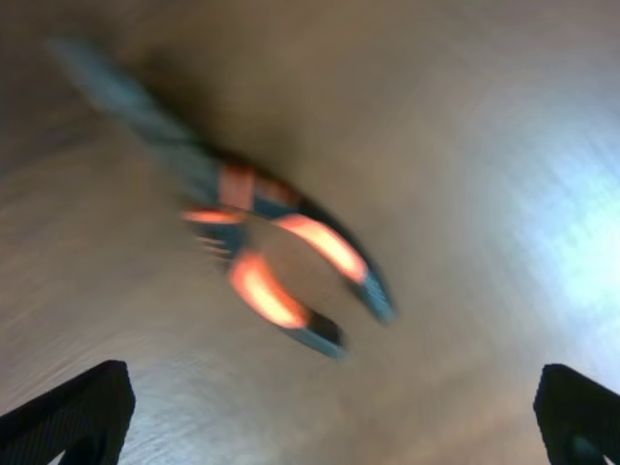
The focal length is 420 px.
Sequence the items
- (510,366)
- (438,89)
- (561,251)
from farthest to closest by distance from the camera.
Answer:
(510,366) > (561,251) > (438,89)

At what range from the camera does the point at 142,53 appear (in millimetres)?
164

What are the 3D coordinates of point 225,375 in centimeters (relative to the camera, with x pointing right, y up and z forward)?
(-4.3, -7.3, 21.8)

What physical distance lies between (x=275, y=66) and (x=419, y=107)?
5.8 centimetres

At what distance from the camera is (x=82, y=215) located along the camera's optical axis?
0.627 feet

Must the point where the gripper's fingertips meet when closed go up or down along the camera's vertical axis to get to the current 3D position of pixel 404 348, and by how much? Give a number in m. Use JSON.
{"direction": "down", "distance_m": 0.022}

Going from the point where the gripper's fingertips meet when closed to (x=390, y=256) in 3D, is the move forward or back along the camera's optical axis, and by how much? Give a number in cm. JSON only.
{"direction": "forward", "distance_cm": 9.2}

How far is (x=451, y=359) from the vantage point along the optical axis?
20.5 cm

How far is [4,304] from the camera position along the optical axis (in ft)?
0.696

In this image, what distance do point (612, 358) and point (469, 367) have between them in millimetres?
70

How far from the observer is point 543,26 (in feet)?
0.488

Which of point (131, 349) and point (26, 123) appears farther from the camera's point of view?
point (131, 349)

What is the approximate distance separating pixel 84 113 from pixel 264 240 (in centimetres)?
9.0

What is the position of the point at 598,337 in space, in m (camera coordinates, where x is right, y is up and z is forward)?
(0.140, -0.051, 0.194)

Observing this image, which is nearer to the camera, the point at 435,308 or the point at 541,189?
the point at 541,189

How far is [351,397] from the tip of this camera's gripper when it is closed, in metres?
0.134

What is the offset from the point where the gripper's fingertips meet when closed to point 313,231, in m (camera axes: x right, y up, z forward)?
(-0.004, 0.035, 0.078)

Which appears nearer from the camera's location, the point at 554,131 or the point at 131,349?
the point at 554,131

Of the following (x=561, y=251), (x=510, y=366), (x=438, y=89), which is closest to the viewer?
(x=438, y=89)

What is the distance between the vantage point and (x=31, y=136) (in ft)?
0.590

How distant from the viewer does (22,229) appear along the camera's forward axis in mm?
196

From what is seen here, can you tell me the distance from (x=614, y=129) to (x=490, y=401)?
142mm

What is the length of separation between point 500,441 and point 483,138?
16.5cm

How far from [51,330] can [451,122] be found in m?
0.214

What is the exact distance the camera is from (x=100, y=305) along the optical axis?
0.208 metres

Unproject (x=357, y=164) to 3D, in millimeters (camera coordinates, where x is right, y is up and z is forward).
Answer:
(20, 28, 173)

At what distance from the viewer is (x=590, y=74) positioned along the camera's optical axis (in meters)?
0.153
